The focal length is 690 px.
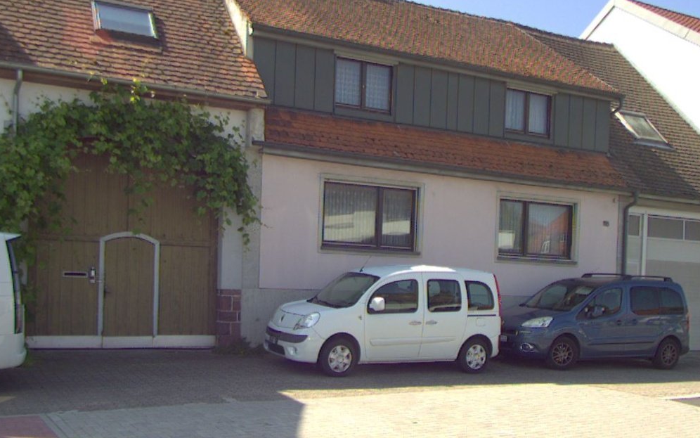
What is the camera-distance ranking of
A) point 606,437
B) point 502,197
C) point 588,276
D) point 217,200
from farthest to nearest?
point 502,197 > point 588,276 > point 217,200 > point 606,437

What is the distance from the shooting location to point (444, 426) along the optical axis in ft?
25.0

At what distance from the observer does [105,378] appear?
9.28 m

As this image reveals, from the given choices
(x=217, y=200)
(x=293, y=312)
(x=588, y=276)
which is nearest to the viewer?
(x=293, y=312)

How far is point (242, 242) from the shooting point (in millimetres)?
13027

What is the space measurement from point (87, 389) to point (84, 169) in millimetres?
4834

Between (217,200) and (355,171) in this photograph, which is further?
(355,171)

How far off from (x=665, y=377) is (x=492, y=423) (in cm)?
608

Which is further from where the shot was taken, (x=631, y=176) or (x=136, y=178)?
(x=631, y=176)

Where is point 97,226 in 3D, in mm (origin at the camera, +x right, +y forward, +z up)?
(-4484, 12052, -113)

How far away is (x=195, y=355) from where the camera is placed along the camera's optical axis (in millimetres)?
11568

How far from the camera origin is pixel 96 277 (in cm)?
1198

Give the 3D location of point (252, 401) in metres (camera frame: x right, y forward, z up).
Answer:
(-1.19, 8.23, -2.13)

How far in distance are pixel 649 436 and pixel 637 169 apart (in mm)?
11359

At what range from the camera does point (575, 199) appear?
1683 cm

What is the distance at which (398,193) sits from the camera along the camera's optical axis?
15.2 meters

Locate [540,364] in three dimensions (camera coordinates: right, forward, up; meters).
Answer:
(3.61, 13.24, -2.67)

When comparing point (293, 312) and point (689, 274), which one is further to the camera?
point (689, 274)

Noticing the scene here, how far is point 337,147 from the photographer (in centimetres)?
1359

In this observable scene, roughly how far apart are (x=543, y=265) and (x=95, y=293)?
9.96m

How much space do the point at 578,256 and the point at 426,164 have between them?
4840 mm

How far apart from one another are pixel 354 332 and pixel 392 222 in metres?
4.44

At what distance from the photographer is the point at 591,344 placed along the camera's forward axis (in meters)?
13.8
